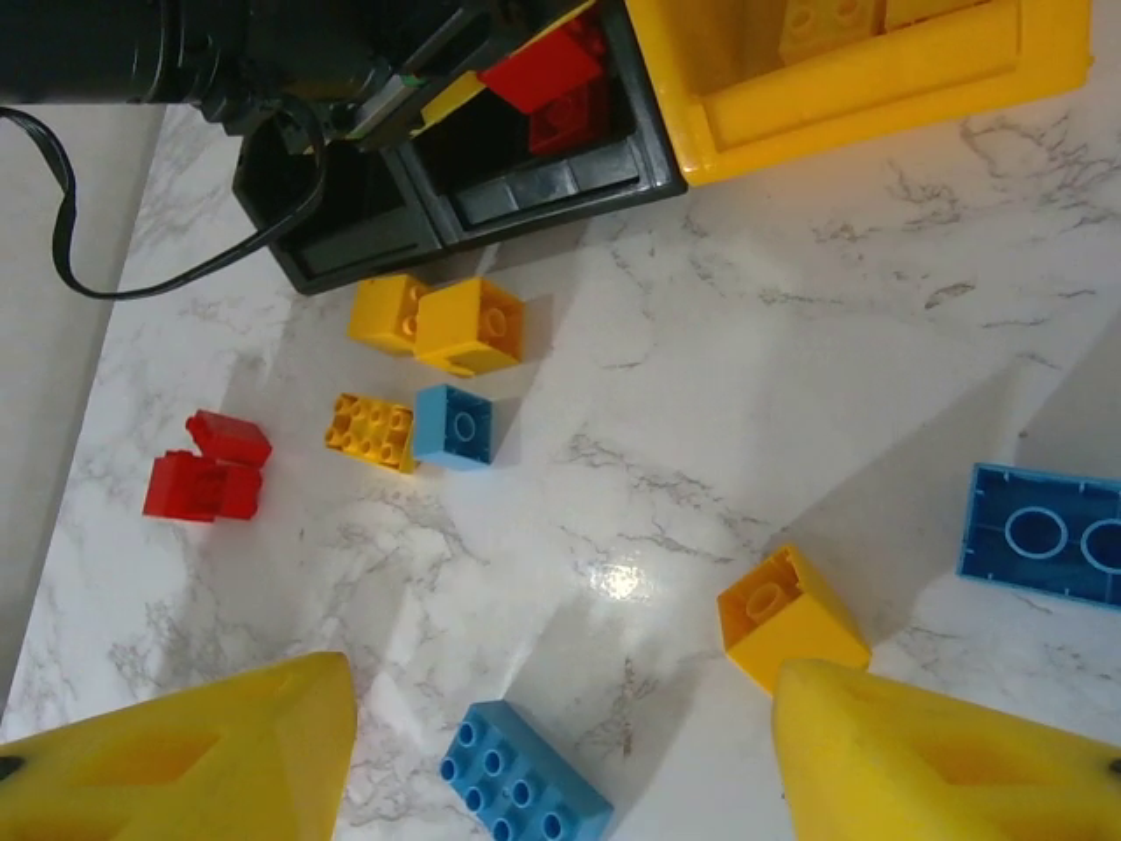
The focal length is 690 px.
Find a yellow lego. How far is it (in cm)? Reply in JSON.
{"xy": [792, 614], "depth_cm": 19.6}
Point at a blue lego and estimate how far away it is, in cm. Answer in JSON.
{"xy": [526, 775], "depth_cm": 24.5}
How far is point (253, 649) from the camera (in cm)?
38.9
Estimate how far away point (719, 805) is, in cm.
22.4
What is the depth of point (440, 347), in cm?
30.9
